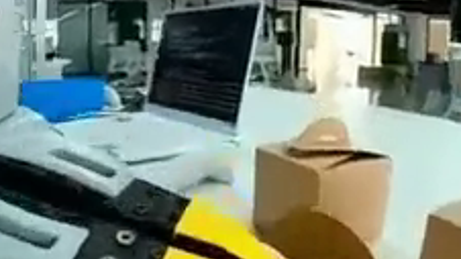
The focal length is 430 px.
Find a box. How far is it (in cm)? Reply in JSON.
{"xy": [315, 170], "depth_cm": 34.8}
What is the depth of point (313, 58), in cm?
526.7
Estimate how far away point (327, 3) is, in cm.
519.9
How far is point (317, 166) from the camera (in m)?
0.355
